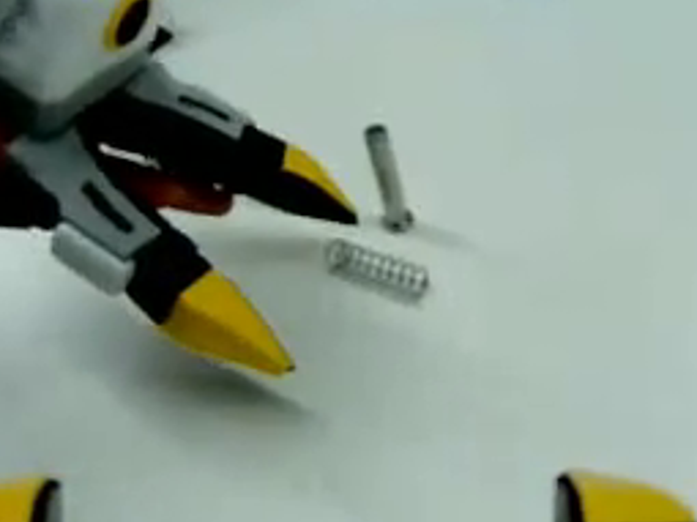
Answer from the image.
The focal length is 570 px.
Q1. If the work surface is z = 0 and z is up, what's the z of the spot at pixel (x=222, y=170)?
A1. roughly 2.5 inches

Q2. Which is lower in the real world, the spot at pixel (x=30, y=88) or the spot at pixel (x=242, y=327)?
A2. the spot at pixel (x=242, y=327)

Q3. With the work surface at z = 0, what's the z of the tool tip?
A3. roughly 2.8 inches

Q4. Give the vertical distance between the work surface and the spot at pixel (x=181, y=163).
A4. roughly 2.8 inches

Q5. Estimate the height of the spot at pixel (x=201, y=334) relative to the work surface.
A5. roughly 2.3 inches

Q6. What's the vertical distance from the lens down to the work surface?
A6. roughly 7.7 inches

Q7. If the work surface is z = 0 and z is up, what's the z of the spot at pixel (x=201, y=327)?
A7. roughly 2.4 inches

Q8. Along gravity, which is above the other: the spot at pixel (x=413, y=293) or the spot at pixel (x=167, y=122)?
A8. the spot at pixel (x=167, y=122)

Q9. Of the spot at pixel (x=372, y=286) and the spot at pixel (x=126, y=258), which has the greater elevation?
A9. the spot at pixel (x=126, y=258)

